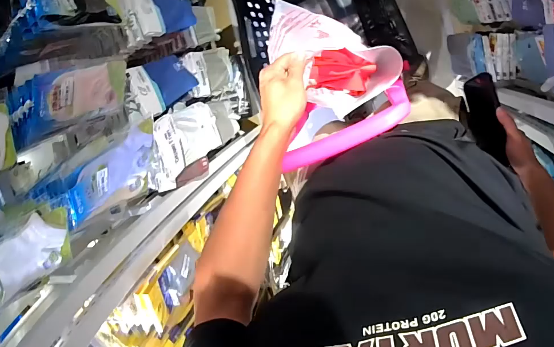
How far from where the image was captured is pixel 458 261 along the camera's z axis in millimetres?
224

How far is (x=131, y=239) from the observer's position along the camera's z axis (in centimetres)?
67.1

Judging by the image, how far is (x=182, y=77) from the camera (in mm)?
840

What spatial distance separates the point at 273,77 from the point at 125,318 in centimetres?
55.0

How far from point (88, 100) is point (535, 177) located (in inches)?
29.59

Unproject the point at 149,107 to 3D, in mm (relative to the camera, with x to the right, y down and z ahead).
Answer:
(-297, -140, 746)

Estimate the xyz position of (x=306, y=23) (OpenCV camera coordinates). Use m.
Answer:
(0.044, -0.282, 0.625)

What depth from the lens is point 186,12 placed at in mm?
799

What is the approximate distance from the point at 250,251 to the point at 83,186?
296 mm

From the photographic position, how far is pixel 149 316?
59.0 centimetres

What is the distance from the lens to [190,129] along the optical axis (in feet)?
2.708

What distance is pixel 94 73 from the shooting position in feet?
1.831

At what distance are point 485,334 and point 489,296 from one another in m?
0.030

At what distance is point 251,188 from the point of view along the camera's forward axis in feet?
1.415

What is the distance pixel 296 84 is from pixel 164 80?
0.471 meters

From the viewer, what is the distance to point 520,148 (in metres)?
0.444

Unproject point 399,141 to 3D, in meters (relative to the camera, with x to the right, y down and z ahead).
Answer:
(0.154, -0.040, 0.423)

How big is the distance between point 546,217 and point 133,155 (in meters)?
0.682
